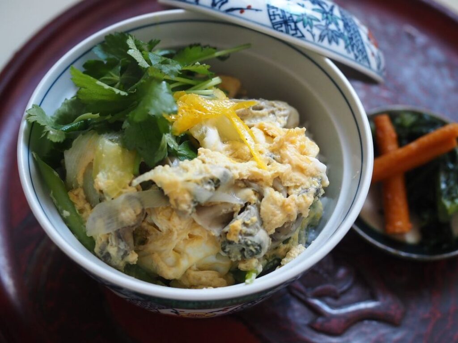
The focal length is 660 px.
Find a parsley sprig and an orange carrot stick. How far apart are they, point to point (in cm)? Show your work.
Parsley sprig: pixel (131, 96), depth ≈ 26.4 cm
Orange carrot stick: pixel (393, 182), depth ≈ 35.7 cm
Offset across the image ≈ 13.2 cm
Depth offset = 35.7 − 26.4 = 9.3 cm
Straight-line distance = √(offset across the image² + depth offset²) = √(13.2² + 9.3²) = 16.1 cm
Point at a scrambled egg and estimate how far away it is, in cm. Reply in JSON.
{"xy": [215, 199], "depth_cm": 25.1}
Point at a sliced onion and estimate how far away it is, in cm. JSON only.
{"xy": [122, 211], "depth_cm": 24.8}
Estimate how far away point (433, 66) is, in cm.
39.6
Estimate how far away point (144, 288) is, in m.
0.236
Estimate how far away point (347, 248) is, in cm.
33.1
